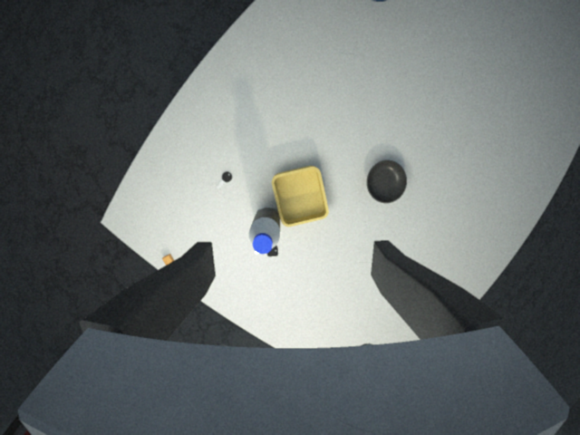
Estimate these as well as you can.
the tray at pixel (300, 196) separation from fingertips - 44.0 cm.
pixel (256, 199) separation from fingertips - 44.7 cm.
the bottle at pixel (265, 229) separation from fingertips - 31.5 cm.
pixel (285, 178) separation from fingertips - 43.7 cm.
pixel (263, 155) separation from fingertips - 44.3 cm.
